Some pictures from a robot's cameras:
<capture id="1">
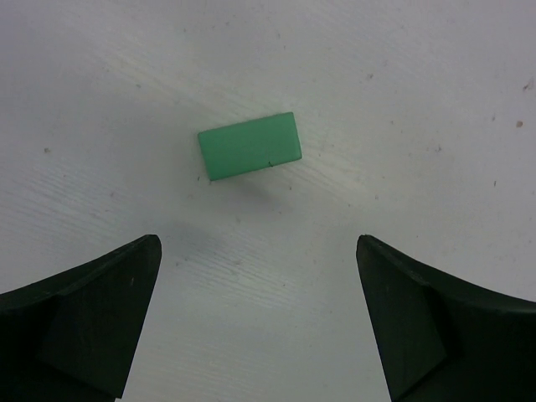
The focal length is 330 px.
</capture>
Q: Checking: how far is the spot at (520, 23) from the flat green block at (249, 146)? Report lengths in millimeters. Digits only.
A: 213
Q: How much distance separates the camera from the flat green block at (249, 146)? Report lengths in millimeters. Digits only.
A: 195
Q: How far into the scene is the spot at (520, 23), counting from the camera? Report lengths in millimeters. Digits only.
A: 228
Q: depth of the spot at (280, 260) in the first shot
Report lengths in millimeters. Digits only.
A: 227
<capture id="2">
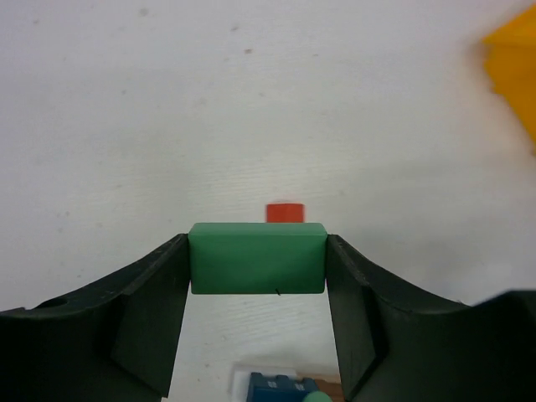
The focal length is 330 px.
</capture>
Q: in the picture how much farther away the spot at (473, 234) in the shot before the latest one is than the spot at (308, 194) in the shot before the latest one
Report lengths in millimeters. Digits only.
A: 35
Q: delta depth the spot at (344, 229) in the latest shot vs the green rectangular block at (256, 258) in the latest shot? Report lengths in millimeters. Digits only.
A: 205
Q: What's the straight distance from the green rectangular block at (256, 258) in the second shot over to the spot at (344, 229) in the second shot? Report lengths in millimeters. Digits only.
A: 221
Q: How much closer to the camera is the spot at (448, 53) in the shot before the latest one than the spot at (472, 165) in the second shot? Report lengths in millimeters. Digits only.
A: 148
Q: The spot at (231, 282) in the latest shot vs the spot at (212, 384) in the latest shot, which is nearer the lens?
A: spot at (231, 282) in the latest shot
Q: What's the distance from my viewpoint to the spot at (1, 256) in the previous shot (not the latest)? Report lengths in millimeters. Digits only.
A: 191
